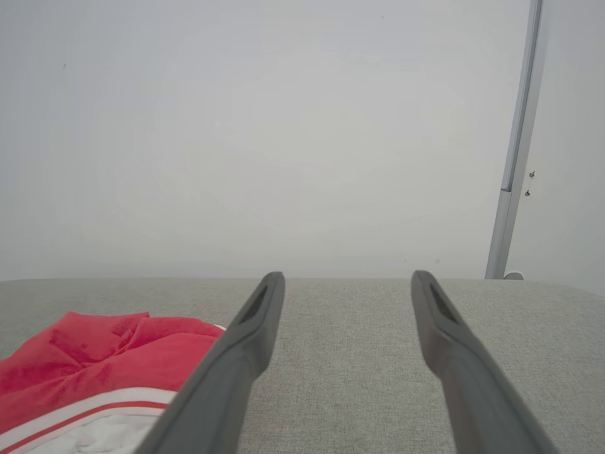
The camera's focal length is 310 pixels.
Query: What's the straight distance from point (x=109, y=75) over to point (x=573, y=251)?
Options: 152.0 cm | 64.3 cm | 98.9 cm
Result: 98.9 cm
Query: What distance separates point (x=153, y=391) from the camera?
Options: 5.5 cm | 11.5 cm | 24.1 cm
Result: 24.1 cm
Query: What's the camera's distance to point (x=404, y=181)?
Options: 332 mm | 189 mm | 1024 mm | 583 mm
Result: 583 mm
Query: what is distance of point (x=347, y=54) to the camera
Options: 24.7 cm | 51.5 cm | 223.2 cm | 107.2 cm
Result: 51.5 cm
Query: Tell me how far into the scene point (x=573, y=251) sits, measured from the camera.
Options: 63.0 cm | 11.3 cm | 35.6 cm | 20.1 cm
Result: 63.0 cm
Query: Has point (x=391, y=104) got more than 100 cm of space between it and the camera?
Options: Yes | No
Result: No
